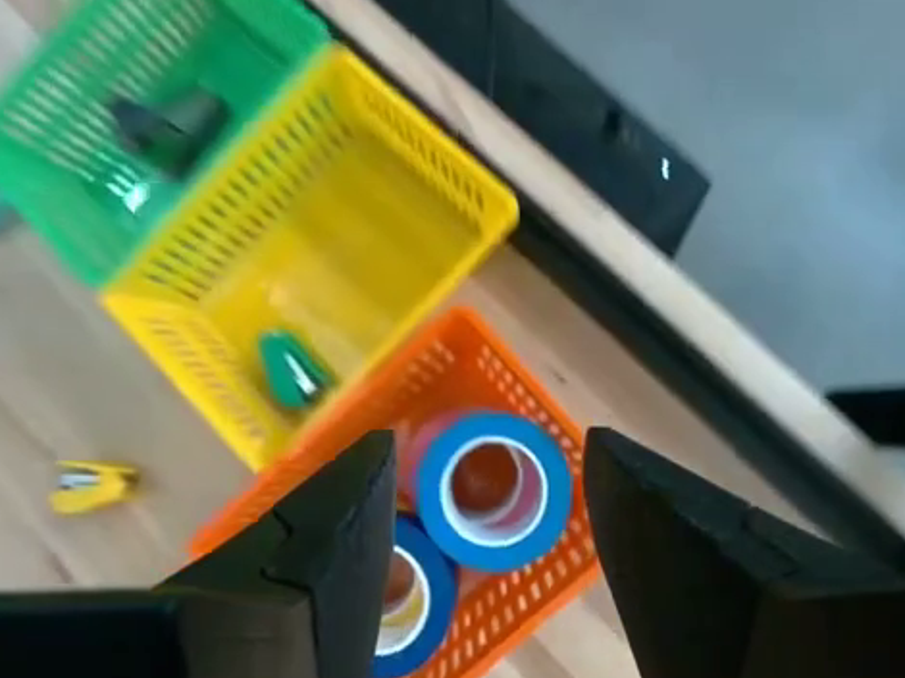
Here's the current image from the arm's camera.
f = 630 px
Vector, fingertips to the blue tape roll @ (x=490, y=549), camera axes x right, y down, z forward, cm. (0.8, 5.7, 12.2)
